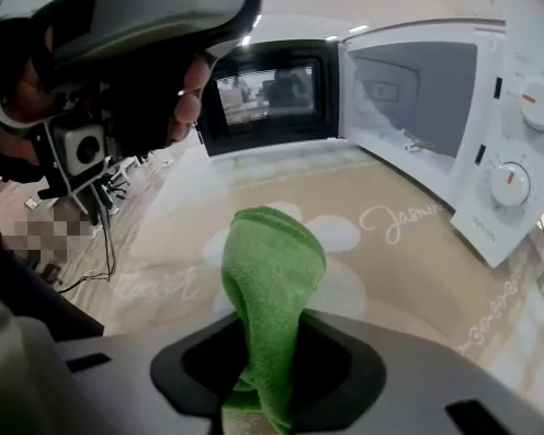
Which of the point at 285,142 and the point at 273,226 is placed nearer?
the point at 273,226

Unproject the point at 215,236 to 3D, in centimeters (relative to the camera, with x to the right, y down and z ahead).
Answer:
(-7.3, 2.4, 20.7)

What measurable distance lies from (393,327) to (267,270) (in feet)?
0.393

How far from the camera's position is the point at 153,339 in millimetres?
111

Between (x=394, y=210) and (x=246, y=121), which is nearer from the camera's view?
(x=394, y=210)

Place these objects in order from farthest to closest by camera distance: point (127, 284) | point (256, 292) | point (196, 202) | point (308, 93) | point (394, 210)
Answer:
point (308, 93)
point (196, 202)
point (394, 210)
point (127, 284)
point (256, 292)

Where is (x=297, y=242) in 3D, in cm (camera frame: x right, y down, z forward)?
(1.5, 1.4, 9.4)

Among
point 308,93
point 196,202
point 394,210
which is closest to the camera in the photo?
point 394,210

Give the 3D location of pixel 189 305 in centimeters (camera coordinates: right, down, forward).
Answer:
(-8.1, 8.5, 13.8)

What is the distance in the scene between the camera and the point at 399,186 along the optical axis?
245 millimetres

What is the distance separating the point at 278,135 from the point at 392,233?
34.6 cm

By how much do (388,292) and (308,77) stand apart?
0.440m

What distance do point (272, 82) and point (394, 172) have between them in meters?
0.329

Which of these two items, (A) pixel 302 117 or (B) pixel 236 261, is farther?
(A) pixel 302 117

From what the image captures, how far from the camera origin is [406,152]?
249 mm

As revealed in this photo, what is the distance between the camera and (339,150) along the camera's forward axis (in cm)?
37.9

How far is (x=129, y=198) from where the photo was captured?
2302 mm

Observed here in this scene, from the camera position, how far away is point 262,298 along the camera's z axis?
0.073 m

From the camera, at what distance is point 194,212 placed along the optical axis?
25.6 cm

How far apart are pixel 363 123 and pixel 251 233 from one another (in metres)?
0.456

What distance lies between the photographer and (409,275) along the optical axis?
0.430 ft

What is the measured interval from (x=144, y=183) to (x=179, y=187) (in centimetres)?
324.1

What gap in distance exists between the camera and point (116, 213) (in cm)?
203.9
